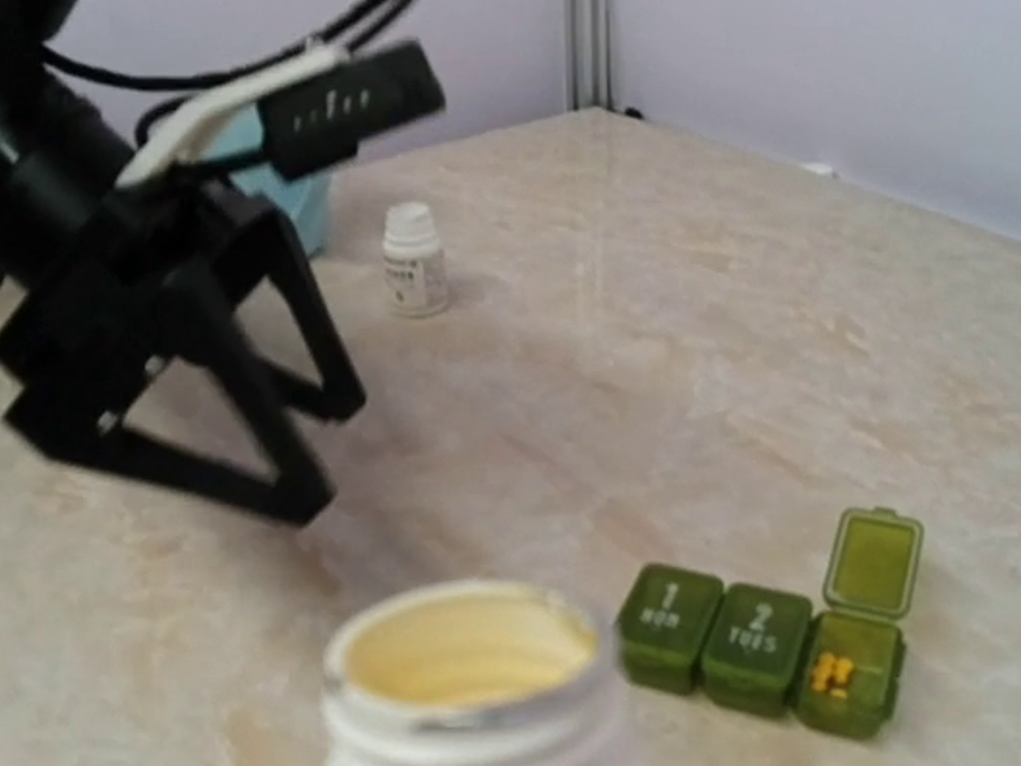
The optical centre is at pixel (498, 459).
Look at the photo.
Suppose the camera sits at the origin with axes x right, y down, z forward. Where, in cm, is the dark green three-compartment pill-box strip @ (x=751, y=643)?

(7.7, 5.6, 29.3)

Determine the 3D coordinates of the small white bottle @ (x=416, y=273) in the camera frame, defined as x right, y down, z forward, and express them in cm.

(-4.5, -10.1, 53.4)

